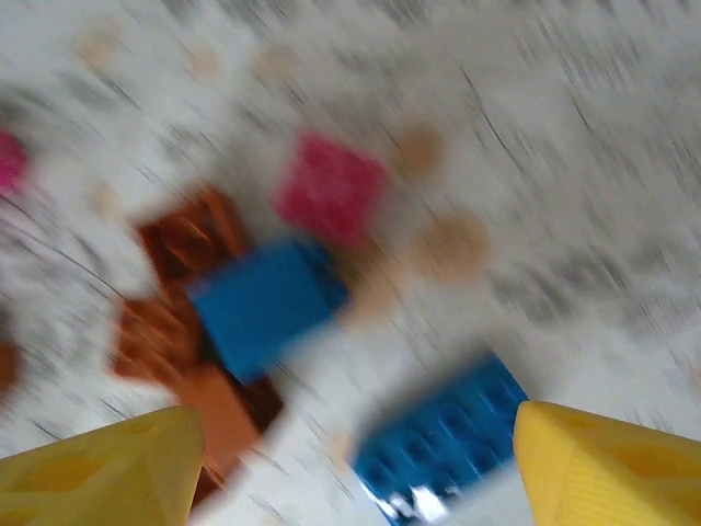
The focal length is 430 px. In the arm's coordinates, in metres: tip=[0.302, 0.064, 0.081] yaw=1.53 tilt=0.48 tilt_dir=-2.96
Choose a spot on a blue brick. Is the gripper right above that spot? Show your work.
Blue brick: at (444, 438)
Going straight down, the gripper lands at: (377, 361)
Gap right in the image ≈ 0.022 m
Gap up in the image ≈ -0.022 m
Image right, in the arm's axes = (cos(yaw), sin(yaw)) = (cos(1.53), sin(1.53)) = (0.041, 0.999)
Image up, in the arm's axes = (-sin(yaw), cos(yaw)) = (-0.999, 0.041)
Move = gap right * image right + gap up * image up = 0.022 * (0.041, 0.999) + (-0.022) * (-0.999, 0.041) = (0.023, 0.021) m
Target = tip + move = (0.302, 0.064) + (0.023, 0.021) = (0.325, 0.085) m
Length of the move = sqrt(0.023^2 + 0.021^2) = 0.031 m
Lined up (within 0.02 m)? 0.031 >= 0.02, so no
